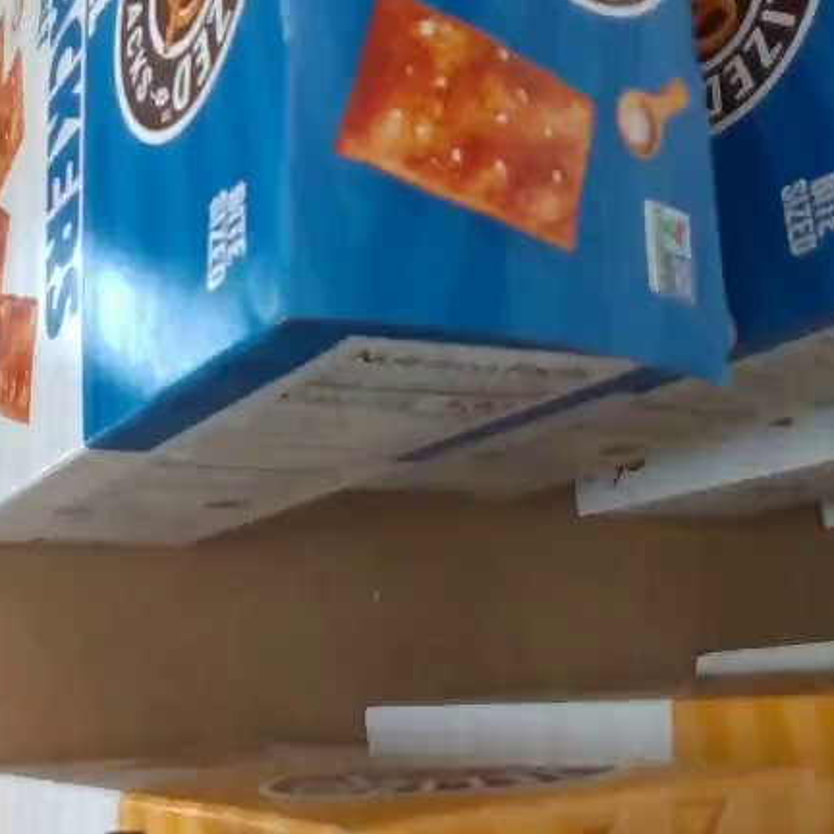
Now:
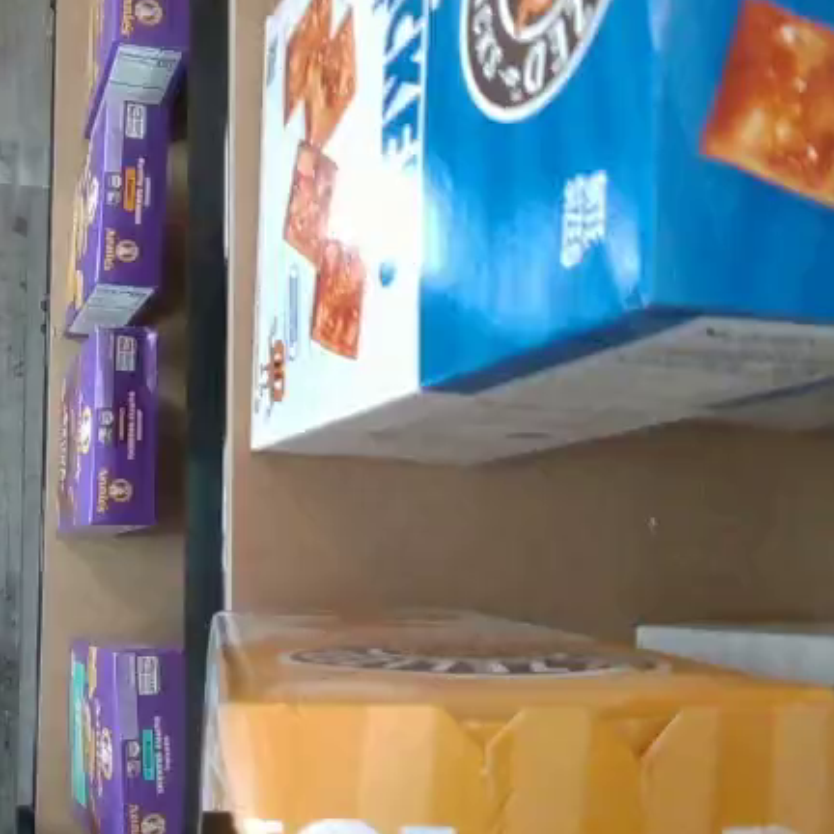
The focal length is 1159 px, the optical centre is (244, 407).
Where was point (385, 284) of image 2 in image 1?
[52, 336]
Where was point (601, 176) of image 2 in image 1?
[241, 187]
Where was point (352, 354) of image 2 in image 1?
[25, 417]
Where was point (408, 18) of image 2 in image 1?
[68, 50]
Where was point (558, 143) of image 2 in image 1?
[203, 159]
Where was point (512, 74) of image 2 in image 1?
[162, 94]
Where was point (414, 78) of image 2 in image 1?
[74, 111]
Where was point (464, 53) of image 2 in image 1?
[118, 78]
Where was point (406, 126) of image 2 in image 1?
[68, 162]
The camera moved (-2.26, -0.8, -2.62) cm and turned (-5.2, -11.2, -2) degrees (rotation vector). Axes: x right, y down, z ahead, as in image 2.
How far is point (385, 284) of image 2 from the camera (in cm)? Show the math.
Same point in image 1: (52, 336)
Lens distortion: small
Corrected for the turn = (52, 336) rotated by (5.2, 11.2, 2) degrees = (284, 228)
Parallax in x = 284 - 385 = -101 px
Pixels from centre = 284 - 244 = 40 px
Depth = (focal length * move right - pixels from centre * move ahead) / parallax = (1159 * (-2.26) - 40 * (-2.62)) / (-101) = (-2619.34 - (-104.8)) / (-101) = -2514.54 / (-101) = 24.9 cm
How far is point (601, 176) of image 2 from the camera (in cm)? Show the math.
Same point in image 1: (241, 187)
Lens distortion: small
Corrected for the turn = (241, 187) rotated by (5.2, 11.2, 2) degrees = (483, 74)
Parallax in x = 483 - 601 = -118 px
Pixels from centre = 483 - 244 = 239 px
Depth = (focal length * move right - pixels from centre * move ahead) / parallax = (1159 * (-2.26) - 239 * (-2.62)) / (-118) = (-2619.34 - (-626.18)) / (-118) = -1993.16 / (-118) = 16.9 cm
